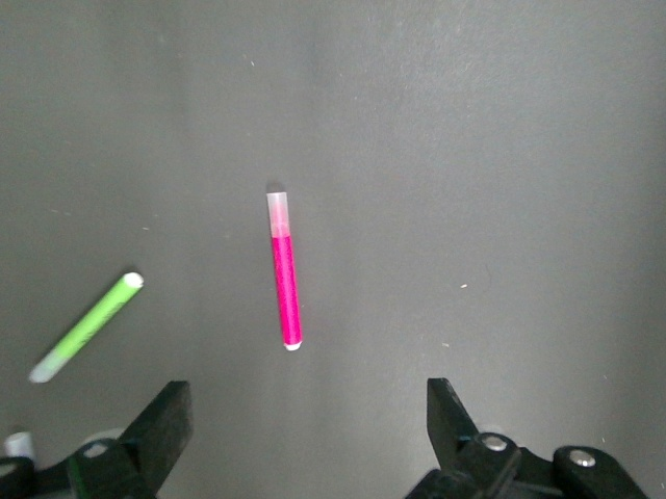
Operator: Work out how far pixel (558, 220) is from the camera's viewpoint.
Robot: 32.7 centimetres
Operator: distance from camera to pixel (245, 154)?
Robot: 32.1 centimetres
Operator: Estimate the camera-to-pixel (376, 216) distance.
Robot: 32.9 centimetres
